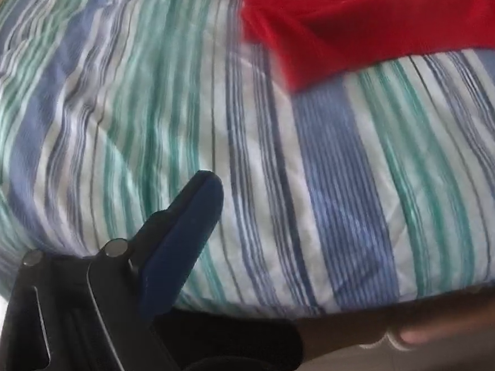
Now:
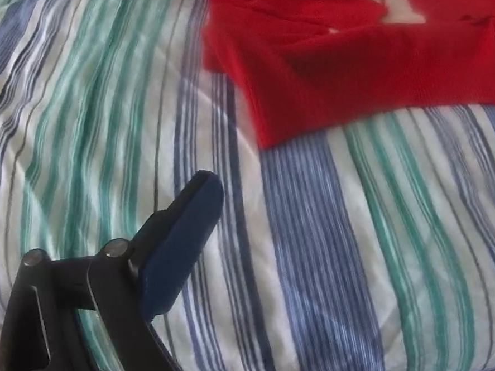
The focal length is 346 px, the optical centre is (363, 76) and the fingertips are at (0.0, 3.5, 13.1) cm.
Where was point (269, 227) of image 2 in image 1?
[299, 148]
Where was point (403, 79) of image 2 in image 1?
[404, 33]
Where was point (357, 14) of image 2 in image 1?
out of view
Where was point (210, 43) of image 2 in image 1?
[248, 21]
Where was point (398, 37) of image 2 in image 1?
[398, 0]
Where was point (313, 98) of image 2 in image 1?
[331, 53]
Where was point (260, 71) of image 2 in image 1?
[288, 37]
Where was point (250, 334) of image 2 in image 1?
[284, 229]
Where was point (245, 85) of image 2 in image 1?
[277, 49]
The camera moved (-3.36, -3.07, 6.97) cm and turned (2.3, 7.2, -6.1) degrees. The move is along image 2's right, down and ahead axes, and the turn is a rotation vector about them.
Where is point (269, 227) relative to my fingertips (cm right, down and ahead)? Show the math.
Match in image 1: (299, 148)
Lens distortion: too large to triangulate
Depth by eye ≈ 18.9 cm
Right of the camera ≈ -5.7 cm
Down from the camera ≈ 9.1 cm
From the fingertips = (right, down, depth) - fingertips = (-5.7, 9.1, 18.9) - (0.0, 3.5, 13.1) = (-5.7, 5.6, 5.8) cm
Between the fingers? no
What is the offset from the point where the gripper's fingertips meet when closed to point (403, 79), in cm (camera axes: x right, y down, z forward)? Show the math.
Match in image 1: (404, 33)
Lens distortion: small
Without the rotation = (404, 33) rotated by (-2.3, -7.2, 6.1) degrees = (364, 50)
Disparity in x = 364 - 403 = -39 px
Pixels from centre = 364 - 363 = 1 px
Depth = (focal length · move right - pixels from centre · move ahead) / disparity = (346 · (-3.36) - 1 · 6.97) / (-39) = (-1162.56 - 6.97) / (-39) = -1169.53 / (-39) = 30.0 cm
Right of the camera = (x - centre x) · depth / focal length = (403 - 363) · 30.0 / 346 = 3.5 cm
Down from the camera = (y - centre y) · depth / focal length = (79 - 76) · 30.0 / 346 = 0.3 cm
From the fingertips = (right, down, depth) - fingertips = (3.5, 0.3, 30.0) - (0.0, 3.5, 13.1) = (3.5, -3.2, 16.9) cm
Between the fingers? no
